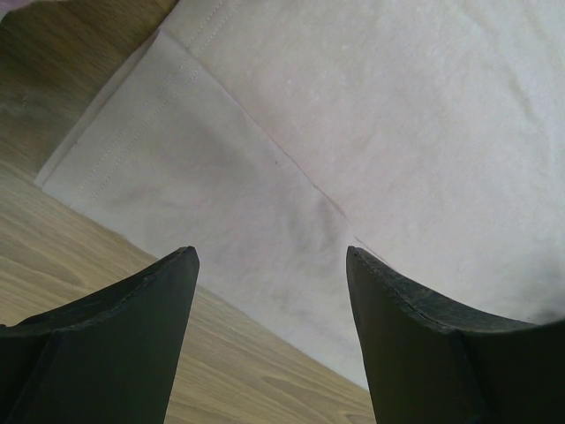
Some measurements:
How far off is the surface at x=383, y=355 from whoever took this picture? Give it in inches.
4.0in
please estimate depth for the surface at x=380, y=113
Give it in inches.
8.6in
The surface at x=7, y=122 is how far from the camera? Give it in inches.
6.7in
